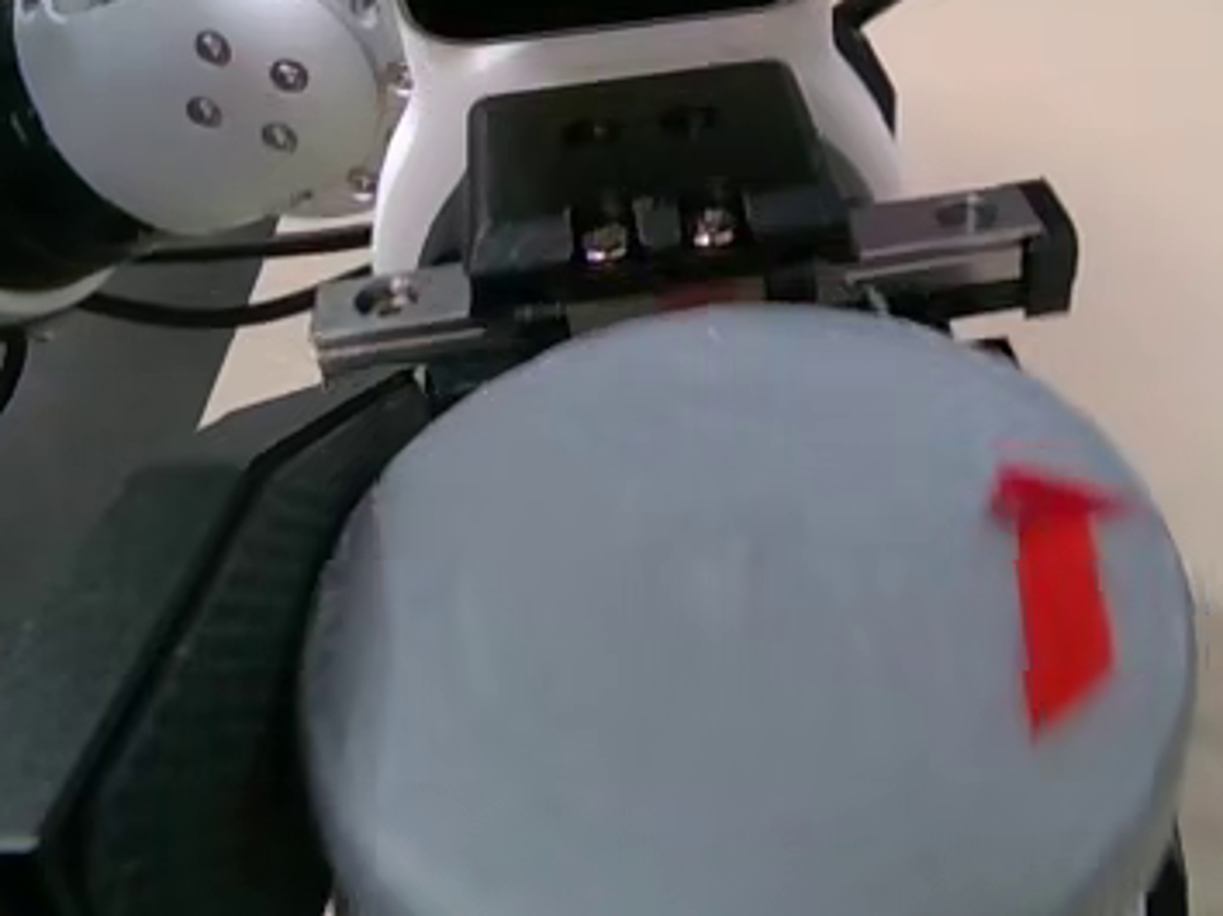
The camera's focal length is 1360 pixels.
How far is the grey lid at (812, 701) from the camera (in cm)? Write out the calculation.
Real size ≈ 4.5 cm
Edges: (305, 701), (1190, 701)
Size in the image = 1190 - 305 = 885 px
Distance = focal length × real size / size in the image = 1360 × 4.5 / 885 = 6.9 cm
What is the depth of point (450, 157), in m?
0.15
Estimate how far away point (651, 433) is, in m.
0.08
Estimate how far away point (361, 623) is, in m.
0.07
